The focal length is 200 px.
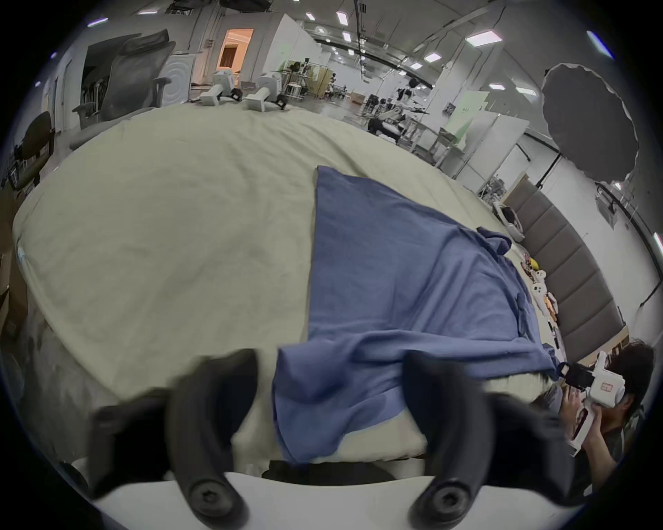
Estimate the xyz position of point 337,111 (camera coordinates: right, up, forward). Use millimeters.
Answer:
(146, 4108, 4187)

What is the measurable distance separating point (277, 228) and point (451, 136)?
13.675 ft

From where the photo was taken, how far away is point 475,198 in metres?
0.892

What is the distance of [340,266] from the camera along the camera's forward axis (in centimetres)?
19.8

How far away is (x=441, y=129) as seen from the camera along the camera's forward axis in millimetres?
2744

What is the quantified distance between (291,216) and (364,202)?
129 mm

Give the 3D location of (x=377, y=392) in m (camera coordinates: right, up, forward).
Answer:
(0.035, -0.095, 0.125)

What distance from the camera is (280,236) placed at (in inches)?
7.87

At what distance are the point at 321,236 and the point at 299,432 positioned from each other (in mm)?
185

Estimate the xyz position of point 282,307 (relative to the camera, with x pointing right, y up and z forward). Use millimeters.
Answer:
(-40, -34, 154)

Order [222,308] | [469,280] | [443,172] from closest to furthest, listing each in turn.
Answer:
[222,308], [469,280], [443,172]

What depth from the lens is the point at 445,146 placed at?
10.119 feet

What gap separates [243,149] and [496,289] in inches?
21.79

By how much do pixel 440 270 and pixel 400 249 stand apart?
0.071m

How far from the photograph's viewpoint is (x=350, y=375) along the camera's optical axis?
125mm

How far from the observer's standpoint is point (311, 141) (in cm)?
42.9

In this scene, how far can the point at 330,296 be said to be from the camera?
6.81 inches

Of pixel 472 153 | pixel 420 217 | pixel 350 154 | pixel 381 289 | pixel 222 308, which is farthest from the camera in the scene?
pixel 472 153

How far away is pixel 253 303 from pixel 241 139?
37.2cm

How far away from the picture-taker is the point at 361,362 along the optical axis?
0.440 feet

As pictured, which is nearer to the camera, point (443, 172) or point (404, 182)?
point (404, 182)

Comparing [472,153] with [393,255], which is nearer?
[393,255]

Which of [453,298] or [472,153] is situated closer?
[453,298]
